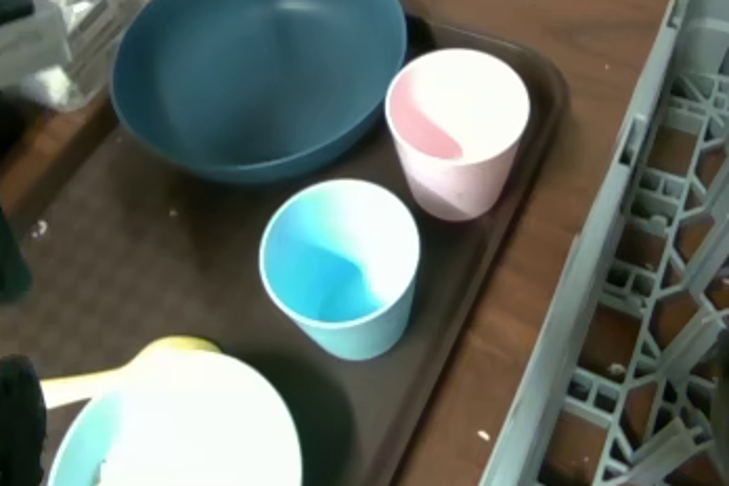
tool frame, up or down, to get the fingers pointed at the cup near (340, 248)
Down.

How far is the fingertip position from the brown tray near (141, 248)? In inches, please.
Around 14.4in.

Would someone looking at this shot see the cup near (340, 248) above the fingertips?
Yes.

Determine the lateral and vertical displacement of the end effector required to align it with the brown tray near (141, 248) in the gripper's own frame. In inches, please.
5.7in left; 6.2in down.

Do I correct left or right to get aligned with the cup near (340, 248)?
Left.

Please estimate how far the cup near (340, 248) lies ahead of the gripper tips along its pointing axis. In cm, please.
Around 24.3cm.

